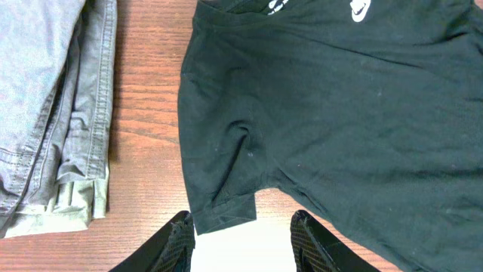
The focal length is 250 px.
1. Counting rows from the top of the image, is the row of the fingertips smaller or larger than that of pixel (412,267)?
smaller
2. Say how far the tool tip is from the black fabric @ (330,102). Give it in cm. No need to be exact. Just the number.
24
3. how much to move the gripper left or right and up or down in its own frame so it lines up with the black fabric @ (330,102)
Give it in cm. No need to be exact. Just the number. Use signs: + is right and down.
(10, 2)
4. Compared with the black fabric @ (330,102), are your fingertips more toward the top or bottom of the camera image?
bottom
